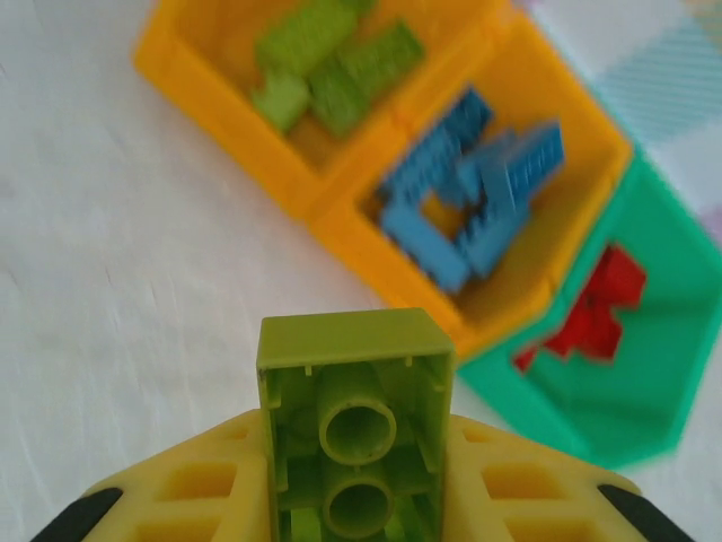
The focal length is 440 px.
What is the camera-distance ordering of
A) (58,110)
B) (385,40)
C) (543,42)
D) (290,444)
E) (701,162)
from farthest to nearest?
(701,162), (385,40), (543,42), (58,110), (290,444)

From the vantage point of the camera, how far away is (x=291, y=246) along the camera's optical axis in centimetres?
26.9

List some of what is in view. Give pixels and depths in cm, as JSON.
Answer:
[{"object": "green bin", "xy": [632, 412], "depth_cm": 28.2}, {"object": "lime green brick", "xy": [357, 373], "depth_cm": 7.7}]

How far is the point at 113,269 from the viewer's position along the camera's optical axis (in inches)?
9.07

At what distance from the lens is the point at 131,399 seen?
224 mm

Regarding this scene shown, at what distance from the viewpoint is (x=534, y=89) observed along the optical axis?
28.4 centimetres

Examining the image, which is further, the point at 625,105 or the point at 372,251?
the point at 625,105

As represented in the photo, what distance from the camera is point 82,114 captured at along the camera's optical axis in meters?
0.24

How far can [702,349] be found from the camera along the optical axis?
0.916 feet

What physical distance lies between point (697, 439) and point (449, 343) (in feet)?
1.42

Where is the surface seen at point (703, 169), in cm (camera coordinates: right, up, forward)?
(32.5, 9.5, 40.8)

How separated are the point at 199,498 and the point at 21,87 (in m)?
0.26

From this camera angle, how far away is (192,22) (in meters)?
0.22

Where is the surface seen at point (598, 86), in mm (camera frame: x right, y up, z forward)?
(229, 175, 411)

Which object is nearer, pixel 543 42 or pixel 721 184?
pixel 543 42

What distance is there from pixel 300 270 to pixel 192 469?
203 mm

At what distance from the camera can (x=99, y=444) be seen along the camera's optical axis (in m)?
0.22

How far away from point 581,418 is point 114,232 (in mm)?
319
